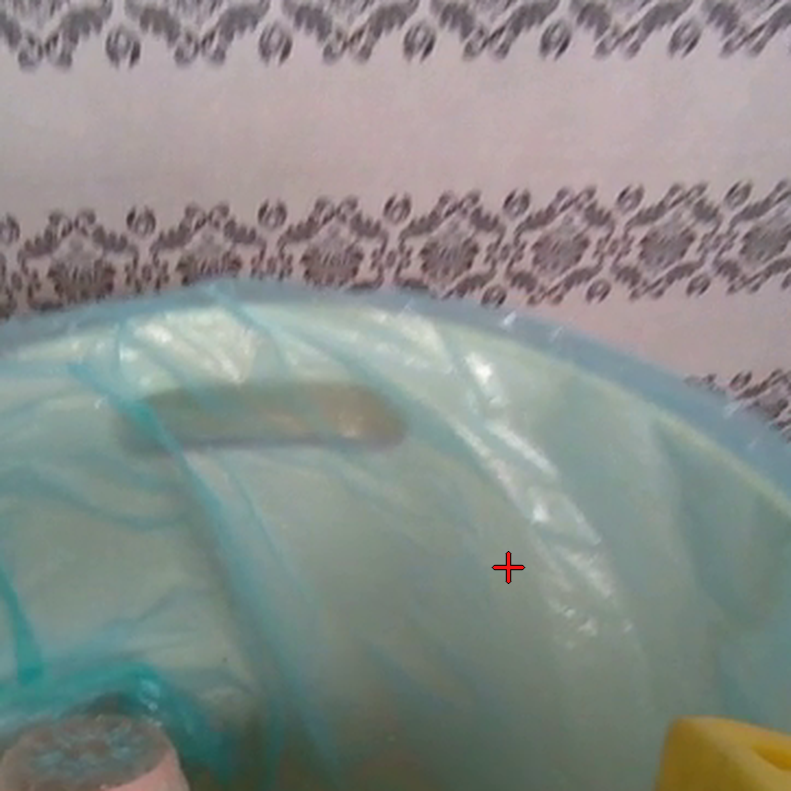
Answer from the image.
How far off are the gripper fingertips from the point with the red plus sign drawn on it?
17.4 cm
